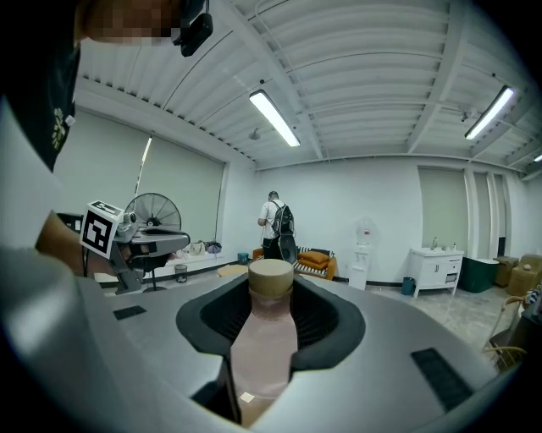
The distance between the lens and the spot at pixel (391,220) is two hundred six centimetres.
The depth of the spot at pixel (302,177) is three hundred seventeen centimetres.
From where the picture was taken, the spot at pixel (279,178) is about three hundred fifty-one centimetres away.
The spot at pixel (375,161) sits two hundred twenty-eight centimetres from the camera.
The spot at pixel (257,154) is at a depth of three hundred thirty centimetres.
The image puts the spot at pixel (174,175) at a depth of two hundred fifteen centimetres.
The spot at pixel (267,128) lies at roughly two hundred twenty-one centimetres from the camera.
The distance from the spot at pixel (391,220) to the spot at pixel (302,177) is two hundred twenty-five centimetres.
